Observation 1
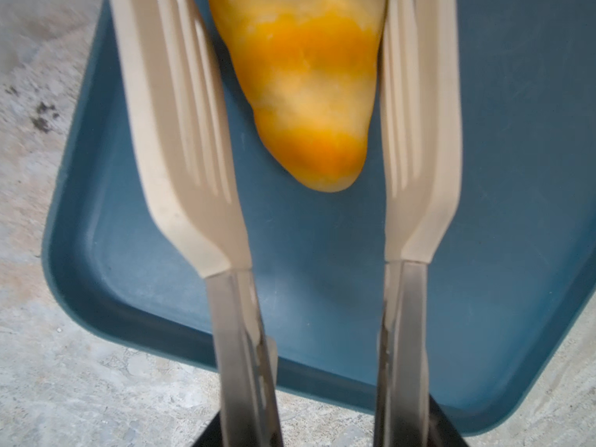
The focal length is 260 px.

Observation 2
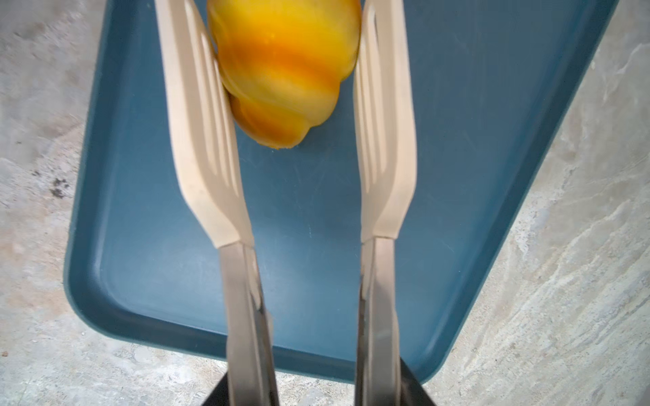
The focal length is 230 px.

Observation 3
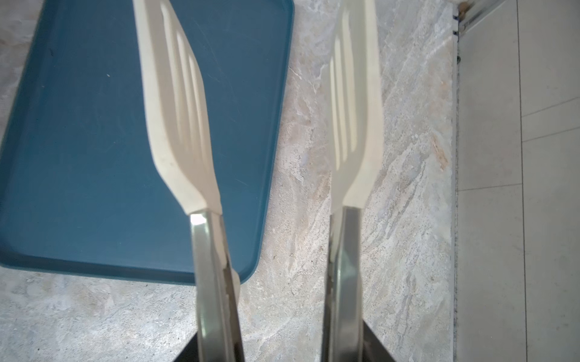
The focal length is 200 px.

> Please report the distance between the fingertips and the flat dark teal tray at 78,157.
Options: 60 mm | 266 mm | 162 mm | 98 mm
266 mm
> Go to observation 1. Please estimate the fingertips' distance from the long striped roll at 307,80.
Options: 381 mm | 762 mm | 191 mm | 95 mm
95 mm
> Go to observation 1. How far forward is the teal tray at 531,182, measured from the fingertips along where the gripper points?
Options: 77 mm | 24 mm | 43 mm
77 mm
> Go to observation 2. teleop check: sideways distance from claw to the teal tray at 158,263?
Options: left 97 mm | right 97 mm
left 97 mm
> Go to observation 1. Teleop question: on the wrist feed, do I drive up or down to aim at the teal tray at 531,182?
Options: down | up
up
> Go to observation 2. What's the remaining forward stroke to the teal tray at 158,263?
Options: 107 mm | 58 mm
58 mm
